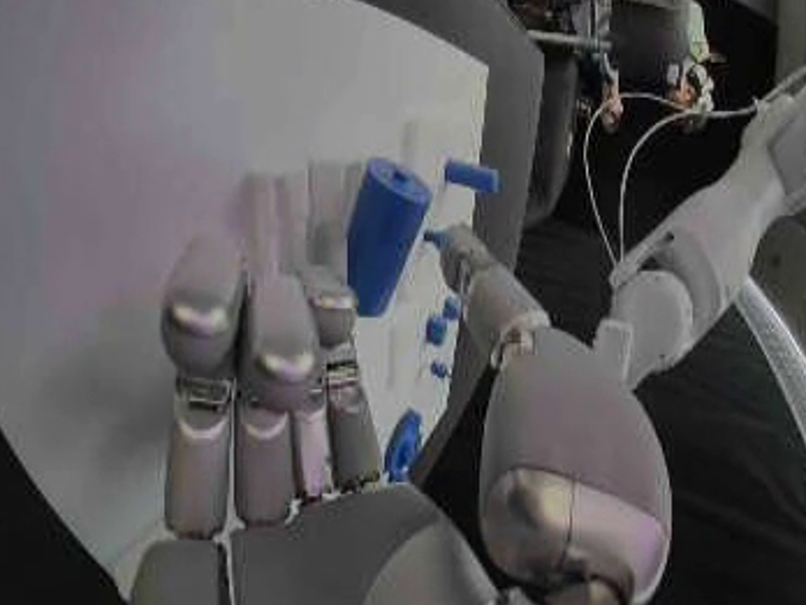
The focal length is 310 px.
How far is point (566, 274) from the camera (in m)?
1.79
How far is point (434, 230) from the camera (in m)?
0.23
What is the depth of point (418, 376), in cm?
32.7
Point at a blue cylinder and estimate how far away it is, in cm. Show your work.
Position in the image: (390, 235)
Edges: (348, 230), (410, 249)
Size in pixels = sqrt((410 - 348)^2 + (249 - 230)^2) = 65 px
Real size: about 3.1 cm
Depth = focal length * real size / size in pixels = 310 * 3.1 / 65 = 14.8 cm
